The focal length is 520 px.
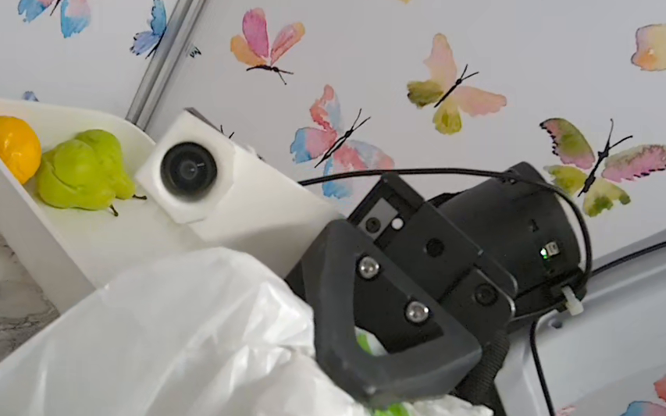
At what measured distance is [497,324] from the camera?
18.3cm

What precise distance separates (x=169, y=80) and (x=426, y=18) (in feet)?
1.333

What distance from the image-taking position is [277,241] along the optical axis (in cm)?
19.8

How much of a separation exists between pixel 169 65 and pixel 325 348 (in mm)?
786

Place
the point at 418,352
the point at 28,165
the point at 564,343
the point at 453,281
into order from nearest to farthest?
the point at 418,352
the point at 453,281
the point at 564,343
the point at 28,165

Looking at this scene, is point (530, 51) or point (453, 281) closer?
point (453, 281)

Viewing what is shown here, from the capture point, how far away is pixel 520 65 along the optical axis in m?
0.710

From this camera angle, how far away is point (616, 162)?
697mm

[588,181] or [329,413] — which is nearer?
[329,413]

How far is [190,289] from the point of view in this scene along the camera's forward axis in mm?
120

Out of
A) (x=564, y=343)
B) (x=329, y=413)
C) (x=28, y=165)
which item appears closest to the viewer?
(x=329, y=413)

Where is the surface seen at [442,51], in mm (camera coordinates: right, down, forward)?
(135, -190, 732)

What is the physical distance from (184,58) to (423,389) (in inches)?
30.77

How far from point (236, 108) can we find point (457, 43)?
1.077ft

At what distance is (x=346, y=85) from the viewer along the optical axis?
770mm

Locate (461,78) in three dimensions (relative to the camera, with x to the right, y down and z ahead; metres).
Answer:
(0.159, -0.156, 0.729)

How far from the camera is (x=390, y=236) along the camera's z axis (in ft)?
0.637

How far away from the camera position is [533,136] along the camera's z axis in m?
0.716

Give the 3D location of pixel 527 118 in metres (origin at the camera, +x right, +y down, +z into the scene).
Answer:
(0.235, -0.103, 0.716)

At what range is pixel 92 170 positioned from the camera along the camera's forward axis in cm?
54.5

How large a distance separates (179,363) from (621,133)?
695 mm

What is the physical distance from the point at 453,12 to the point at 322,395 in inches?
26.93

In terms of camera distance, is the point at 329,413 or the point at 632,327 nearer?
the point at 329,413
